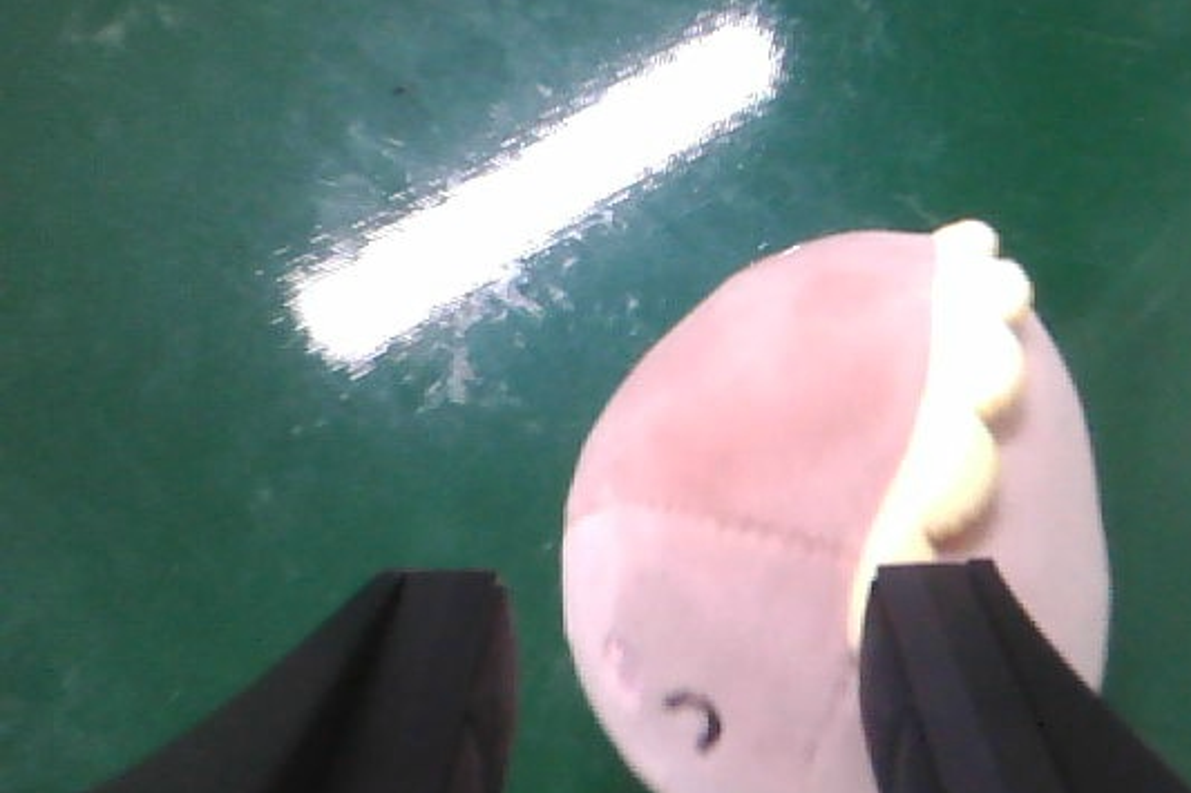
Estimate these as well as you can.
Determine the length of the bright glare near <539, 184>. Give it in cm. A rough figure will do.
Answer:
Somewhere around 12cm.
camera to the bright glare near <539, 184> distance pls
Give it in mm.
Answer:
About 236mm.
